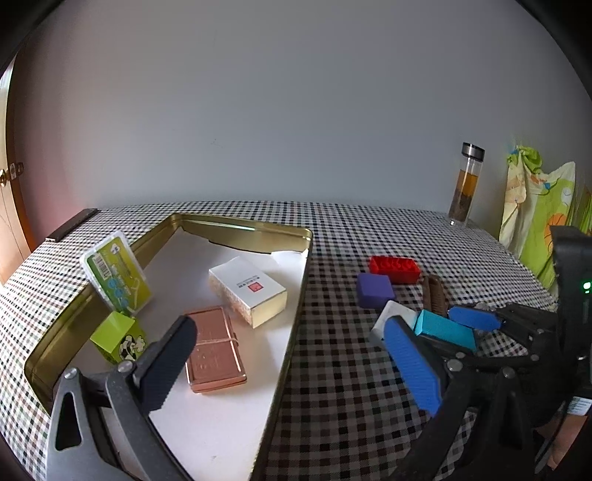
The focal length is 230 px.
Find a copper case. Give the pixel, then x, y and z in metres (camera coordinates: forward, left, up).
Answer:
[215, 349], at (0.154, 0.056, -0.073)

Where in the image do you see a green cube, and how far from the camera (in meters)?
[119,336], 0.130 meters

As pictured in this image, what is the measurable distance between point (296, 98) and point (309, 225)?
25.9 centimetres

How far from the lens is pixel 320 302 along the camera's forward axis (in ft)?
0.769

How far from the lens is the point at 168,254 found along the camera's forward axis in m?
0.260

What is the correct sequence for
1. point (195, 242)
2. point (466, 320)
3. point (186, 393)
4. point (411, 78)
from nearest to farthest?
point (186, 393)
point (466, 320)
point (195, 242)
point (411, 78)

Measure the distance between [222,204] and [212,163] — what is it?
0.305ft

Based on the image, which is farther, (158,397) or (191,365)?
(191,365)

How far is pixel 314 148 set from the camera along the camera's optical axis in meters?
0.433

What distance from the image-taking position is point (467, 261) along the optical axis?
321mm

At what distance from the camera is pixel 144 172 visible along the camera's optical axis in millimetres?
432

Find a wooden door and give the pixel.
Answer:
[11, 207]

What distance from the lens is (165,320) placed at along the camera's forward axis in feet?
0.612

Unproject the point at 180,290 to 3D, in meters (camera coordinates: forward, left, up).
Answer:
(0.223, 0.118, -0.041)

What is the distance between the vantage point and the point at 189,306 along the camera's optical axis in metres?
0.207

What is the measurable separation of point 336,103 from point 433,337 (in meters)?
0.440

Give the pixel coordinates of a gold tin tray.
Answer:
[237,224]

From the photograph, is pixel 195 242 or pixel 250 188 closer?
pixel 195 242

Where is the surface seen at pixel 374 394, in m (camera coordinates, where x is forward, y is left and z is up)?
(0.145, -0.068, -0.114)

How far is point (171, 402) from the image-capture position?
0.403ft

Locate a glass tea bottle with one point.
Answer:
(466, 184)

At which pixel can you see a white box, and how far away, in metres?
(248, 290), 0.195 metres

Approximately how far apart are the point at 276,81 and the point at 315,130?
0.131 m
